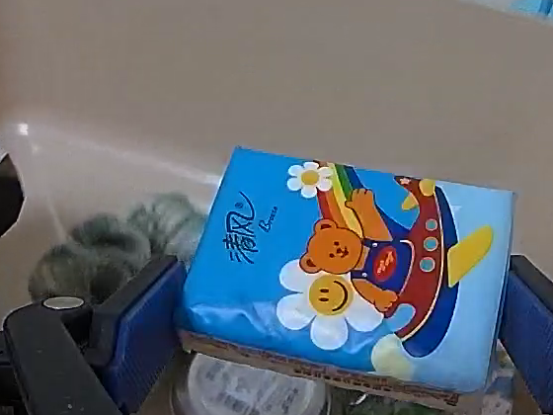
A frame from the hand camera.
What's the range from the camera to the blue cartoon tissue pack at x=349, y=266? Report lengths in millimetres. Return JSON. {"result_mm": 131}
